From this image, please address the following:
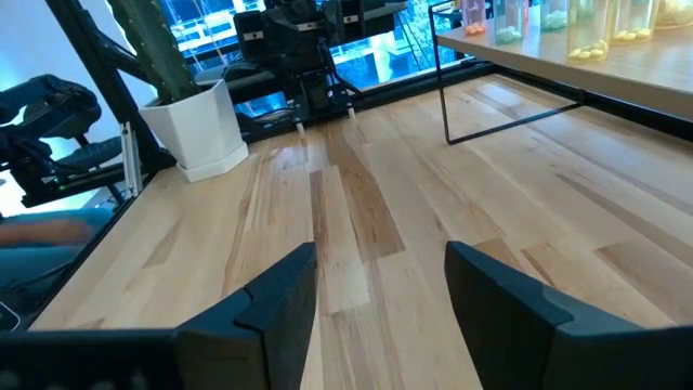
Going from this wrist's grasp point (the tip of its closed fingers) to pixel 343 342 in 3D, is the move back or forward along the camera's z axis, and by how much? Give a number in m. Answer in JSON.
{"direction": "forward", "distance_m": 0.152}

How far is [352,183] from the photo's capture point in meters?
0.470

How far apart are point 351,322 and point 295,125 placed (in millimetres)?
521

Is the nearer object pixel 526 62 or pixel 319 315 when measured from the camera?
pixel 526 62

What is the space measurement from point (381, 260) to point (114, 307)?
0.287 m

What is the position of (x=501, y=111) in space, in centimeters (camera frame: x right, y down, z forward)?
(23.5, -13.2, 55.0)

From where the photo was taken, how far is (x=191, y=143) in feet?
1.889

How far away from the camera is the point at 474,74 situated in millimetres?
730

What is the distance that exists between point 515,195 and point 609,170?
99 mm

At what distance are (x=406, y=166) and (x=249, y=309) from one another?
42.4 cm

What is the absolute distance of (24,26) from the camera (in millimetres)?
2456

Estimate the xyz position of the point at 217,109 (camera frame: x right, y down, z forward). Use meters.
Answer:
(-0.224, -0.141, 0.576)

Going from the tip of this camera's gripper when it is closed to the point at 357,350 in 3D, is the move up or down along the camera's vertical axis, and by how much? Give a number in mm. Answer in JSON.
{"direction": "down", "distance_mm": 94}

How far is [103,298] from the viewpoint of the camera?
0.382 m

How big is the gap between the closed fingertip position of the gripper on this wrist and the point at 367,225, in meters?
0.271

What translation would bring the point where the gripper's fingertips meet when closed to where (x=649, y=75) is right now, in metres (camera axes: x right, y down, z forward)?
(0.141, -0.080, 0.068)

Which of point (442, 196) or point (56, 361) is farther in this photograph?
point (442, 196)

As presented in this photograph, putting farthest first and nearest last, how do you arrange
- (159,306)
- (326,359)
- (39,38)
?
1. (39,38)
2. (159,306)
3. (326,359)

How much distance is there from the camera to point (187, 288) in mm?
363

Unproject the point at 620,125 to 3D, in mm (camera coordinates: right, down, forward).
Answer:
(331, -86, 427)

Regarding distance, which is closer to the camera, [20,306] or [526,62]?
[526,62]

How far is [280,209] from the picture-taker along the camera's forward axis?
18.00 inches

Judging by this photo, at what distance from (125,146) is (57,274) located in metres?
0.289

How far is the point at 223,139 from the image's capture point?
0.599 metres

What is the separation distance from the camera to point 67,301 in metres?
0.395

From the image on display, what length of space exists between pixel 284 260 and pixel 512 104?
572 millimetres

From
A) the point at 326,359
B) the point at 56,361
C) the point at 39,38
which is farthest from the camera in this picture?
the point at 39,38
